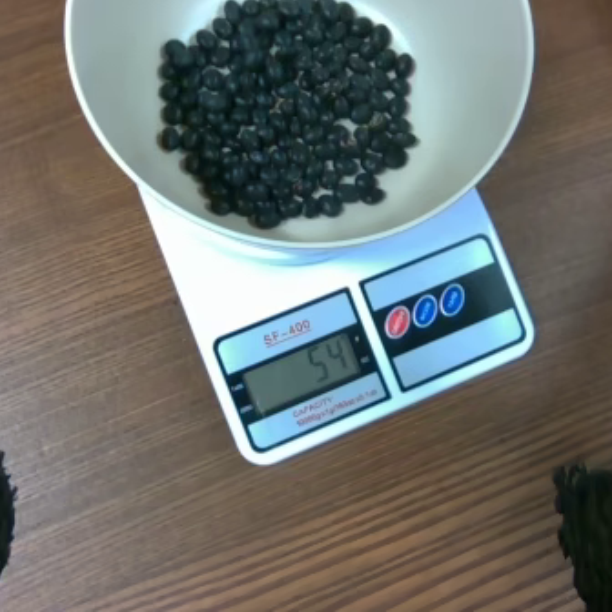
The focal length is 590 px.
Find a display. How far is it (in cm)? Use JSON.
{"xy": [317, 367], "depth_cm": 27.2}
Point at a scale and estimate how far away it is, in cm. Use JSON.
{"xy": [341, 332], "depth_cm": 27.4}
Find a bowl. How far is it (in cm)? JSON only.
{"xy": [450, 2], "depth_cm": 25.1}
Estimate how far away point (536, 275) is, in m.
0.307
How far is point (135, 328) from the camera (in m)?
0.288
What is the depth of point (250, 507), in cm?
27.6
